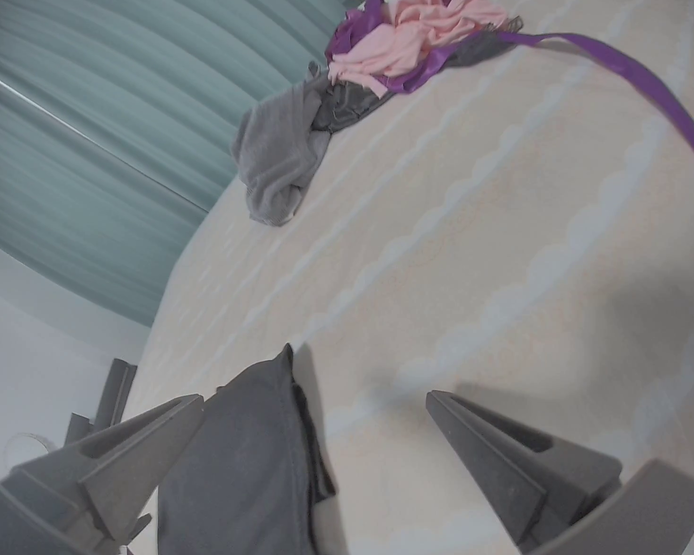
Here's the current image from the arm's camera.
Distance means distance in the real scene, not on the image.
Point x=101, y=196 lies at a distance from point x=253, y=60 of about 136 cm.
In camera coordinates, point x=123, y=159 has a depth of 106 cm.
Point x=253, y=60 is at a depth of 98 cm.
